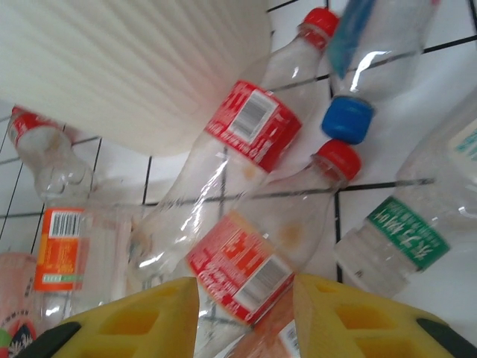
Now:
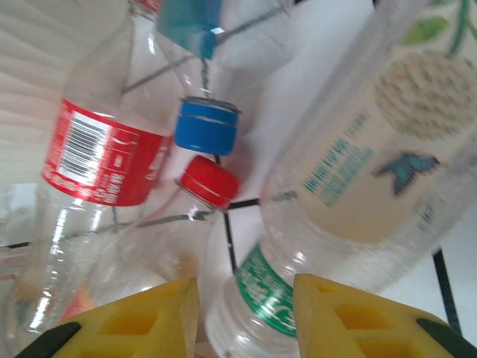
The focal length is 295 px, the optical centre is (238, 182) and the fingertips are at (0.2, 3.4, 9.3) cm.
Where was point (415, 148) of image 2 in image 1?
out of view
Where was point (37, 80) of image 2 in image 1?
[216, 68]
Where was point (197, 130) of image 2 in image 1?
[344, 117]
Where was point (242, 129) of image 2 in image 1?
[372, 128]
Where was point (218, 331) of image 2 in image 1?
[349, 256]
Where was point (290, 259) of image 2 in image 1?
[433, 200]
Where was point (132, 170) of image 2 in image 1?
[277, 143]
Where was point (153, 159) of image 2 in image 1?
[290, 141]
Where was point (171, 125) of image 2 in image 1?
[307, 120]
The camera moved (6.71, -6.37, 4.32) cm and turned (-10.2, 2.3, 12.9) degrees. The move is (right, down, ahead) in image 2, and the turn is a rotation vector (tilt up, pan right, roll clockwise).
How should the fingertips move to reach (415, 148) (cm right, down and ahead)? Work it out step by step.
In image 1: out of view, so can't triangulate
Estimated depth ≈ 8.0 cm
Right of the camera = (x - centre x) * depth / focal length = (415 - 238) * 8.0 / 295 = 4.8 cm
Down from the camera = (y - centre y) * depth / focal length = (148 - 182) * 8.0 / 295 = -0.9 cm
From the fingertips = (right, down, depth) - fingertips = (4.8, -0.9, 8.0) - (0.2, 3.4, 9.3) = (4.6, -4.3, -1.3) cm
Would closing now pinch that exact spot? no
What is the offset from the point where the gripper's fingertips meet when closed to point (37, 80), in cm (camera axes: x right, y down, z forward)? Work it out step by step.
In image 1: (216, 68)
Lens distortion: small
Without the rotation = (216, 68) rotated by (10.2, -2.3, -12.9) degrees = (168, 12)
Shift in x = 168 - 37 = 131 px
Pixels from centre = 168 - 238 = -70 px
Depth = (focal length * move right - pixels from centre * move ahead) / shift = (295 * 6.71 - (-70) * 4.32) / 131 = (1979.45 - (-302.4)) / 131 = 2281.85 / 131 = 17.4 cm
Right of the camera ≈ -12.0 cm
Down from the camera ≈ -6.1 cm
From the fingertips = (right, down, depth) - fingertips = (-12.0, -6.1, 17.4) - (0.2, 3.4, 9.3) = (-12.2, -9.5, 8.1) cm
Would closing now pinch that exact spot? no
